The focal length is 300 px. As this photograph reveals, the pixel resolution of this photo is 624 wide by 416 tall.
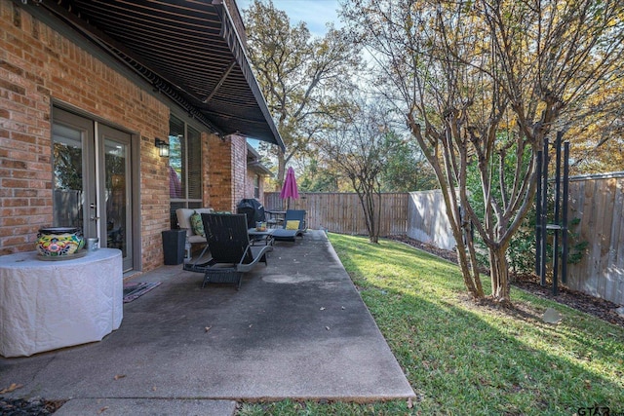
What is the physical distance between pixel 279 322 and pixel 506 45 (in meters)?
3.85

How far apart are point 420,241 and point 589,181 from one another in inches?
284

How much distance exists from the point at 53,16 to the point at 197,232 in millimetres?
3857

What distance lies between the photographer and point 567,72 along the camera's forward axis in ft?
11.3

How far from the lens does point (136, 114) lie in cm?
460

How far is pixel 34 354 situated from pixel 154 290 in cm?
168

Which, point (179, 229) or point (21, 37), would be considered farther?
point (179, 229)

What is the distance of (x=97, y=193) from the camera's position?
3891mm

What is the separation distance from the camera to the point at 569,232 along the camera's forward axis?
16.1 feet

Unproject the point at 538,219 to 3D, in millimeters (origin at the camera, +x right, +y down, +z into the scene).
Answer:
(3131, 162, 4184)

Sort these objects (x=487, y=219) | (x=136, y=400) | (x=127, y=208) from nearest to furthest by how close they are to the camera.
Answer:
(x=136, y=400) < (x=487, y=219) < (x=127, y=208)

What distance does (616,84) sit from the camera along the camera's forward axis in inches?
210

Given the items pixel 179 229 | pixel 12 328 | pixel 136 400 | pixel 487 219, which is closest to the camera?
pixel 136 400

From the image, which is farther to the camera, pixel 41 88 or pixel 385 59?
pixel 385 59

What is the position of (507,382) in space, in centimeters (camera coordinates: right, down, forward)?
(139, 124, 216)

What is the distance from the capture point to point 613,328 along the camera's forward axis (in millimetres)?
3326

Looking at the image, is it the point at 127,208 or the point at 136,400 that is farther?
the point at 127,208

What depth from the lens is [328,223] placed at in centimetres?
1419

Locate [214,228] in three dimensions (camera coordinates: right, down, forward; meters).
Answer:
(-1.38, 0.29, 4.30)

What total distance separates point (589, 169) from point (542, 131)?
8371mm

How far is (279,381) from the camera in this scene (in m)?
2.03

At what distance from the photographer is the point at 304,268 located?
17.5 feet

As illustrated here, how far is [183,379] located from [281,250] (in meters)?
5.04
